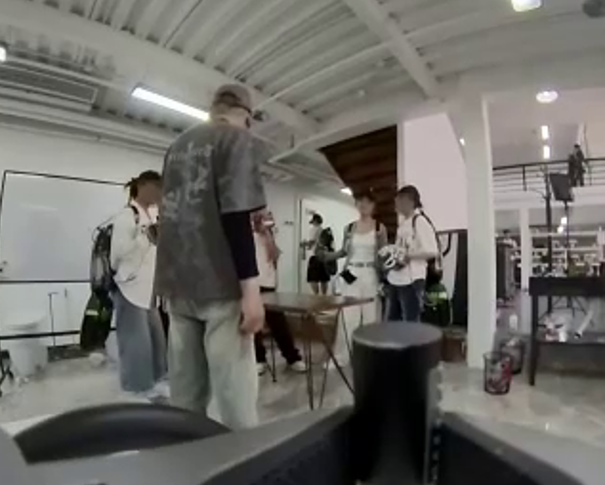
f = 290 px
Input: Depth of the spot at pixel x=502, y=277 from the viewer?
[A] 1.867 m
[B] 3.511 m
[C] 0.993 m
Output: B
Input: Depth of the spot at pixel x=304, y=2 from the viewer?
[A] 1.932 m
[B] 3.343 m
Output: A
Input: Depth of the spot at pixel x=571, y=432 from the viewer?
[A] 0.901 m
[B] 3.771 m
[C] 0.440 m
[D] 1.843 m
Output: A
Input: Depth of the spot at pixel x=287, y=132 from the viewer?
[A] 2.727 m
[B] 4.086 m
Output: B
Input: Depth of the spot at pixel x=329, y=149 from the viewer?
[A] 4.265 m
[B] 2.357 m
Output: A
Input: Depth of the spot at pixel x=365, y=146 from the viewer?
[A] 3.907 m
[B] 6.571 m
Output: A
